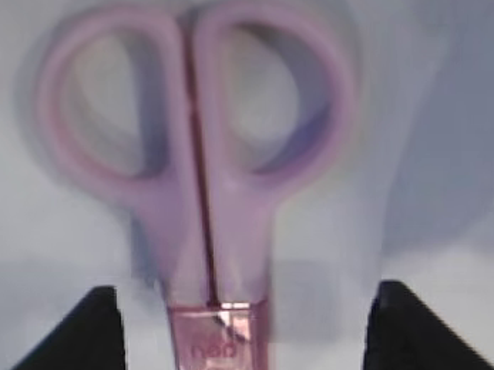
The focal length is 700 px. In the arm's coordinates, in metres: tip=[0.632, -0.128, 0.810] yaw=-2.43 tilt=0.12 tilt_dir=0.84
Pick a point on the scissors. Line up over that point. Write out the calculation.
Scissors: pixel (200, 199)
Going straight down, the gripper lands at: (244, 283)
Offset right in the picture ≈ -0.009 m
Offset up in the picture ≈ 0.016 m
Picture right, in the arm's axes = (cos(yaw), sin(yaw)) = (cos(-2.43), sin(-2.43)) = (-0.757, -0.653)
Picture up, in the arm's axes = (-sin(yaw), cos(yaw)) = (0.653, -0.757)
Move = offset right · picture right + offset up · picture up = -0.009 · (-0.757, -0.653) + 0.016 · (0.653, -0.757) = (0.017, -0.006) m
Goal = tip + move = (0.632, -0.128) + (0.017, -0.006) = (0.649, -0.134) m
Distance to move = √(0.017² + (-0.006)²) = 0.018 m
Lined up before moving (within 0.02 m)? 0.018 < 0.02, so yes
